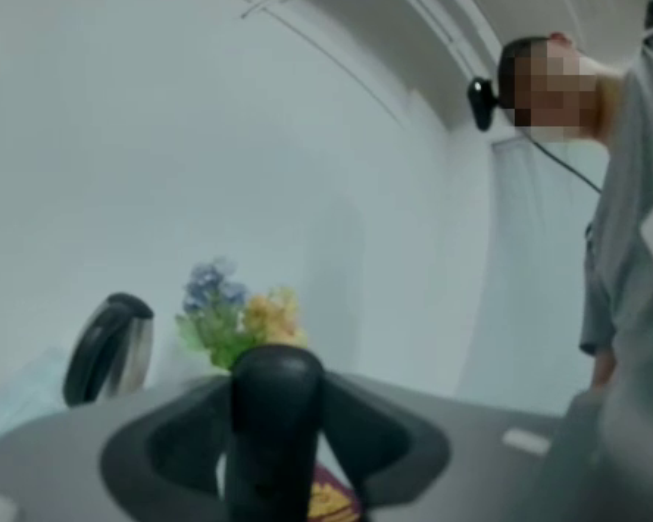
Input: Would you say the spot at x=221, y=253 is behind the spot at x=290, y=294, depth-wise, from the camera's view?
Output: Yes
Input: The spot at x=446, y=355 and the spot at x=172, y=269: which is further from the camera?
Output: spot at x=446, y=355
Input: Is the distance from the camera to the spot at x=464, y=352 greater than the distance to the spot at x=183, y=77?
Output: Yes
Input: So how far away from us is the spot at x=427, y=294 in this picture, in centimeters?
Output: 105.3
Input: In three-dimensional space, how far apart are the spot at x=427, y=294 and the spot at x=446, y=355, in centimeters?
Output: 28.9
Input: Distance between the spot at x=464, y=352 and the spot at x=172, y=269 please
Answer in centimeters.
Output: 107.6
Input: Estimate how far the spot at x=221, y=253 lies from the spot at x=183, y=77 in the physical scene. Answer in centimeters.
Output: 56.2
